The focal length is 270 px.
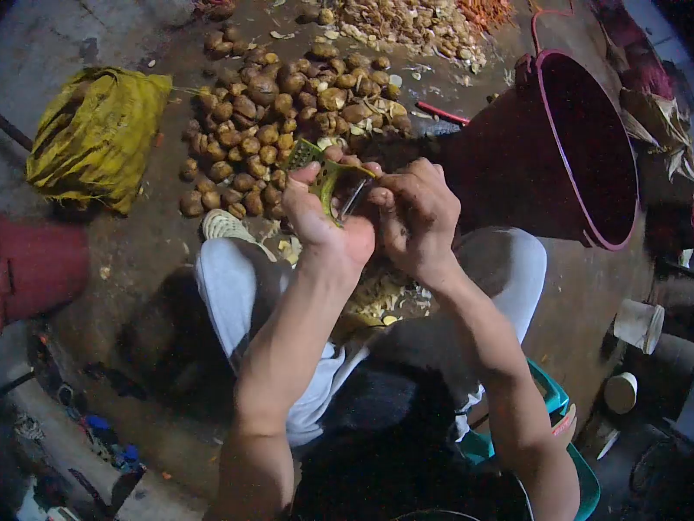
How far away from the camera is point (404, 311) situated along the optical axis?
34.47 inches

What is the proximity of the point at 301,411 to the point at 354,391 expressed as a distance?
0.10 meters

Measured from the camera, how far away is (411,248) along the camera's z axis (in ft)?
0.76

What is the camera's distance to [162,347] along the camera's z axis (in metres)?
0.82

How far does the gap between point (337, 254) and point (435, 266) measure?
3.66 inches

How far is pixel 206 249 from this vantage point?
0.30 meters

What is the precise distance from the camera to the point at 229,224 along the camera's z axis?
0.73m

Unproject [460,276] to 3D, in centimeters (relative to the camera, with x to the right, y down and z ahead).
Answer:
(12.6, 1.8, 27.7)

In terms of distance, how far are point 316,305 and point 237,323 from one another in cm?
12.9

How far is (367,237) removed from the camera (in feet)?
0.78

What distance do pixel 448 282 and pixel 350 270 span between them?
107 mm

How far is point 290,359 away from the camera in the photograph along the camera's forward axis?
0.871ft

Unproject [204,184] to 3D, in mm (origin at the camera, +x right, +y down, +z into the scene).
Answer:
(-446, -240, 730)

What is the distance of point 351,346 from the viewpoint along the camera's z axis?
1.587 ft

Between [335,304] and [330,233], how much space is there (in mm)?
75

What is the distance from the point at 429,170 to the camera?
0.22 metres

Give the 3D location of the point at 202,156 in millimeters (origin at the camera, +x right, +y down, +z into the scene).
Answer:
(-458, -333, 712)

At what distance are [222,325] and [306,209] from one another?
0.643 ft
